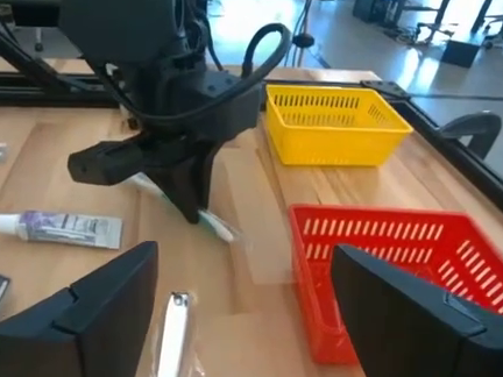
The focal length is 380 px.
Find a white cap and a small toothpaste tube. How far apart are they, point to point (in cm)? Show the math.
White cap: pixel (6, 220), depth ≈ 31.0 cm
Small toothpaste tube: pixel (76, 229), depth ≈ 31.7 cm
Difference in the image plane ≈ 5.6 cm
Depth difference = 31.7 - 31.0 = 0.7 cm
Straight-line distance = √(difference in the image plane² + depth difference²) = √(5.6² + 0.7²) = 5.6 cm
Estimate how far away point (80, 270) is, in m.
0.299
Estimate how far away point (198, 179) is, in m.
0.337
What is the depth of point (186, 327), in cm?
26.2
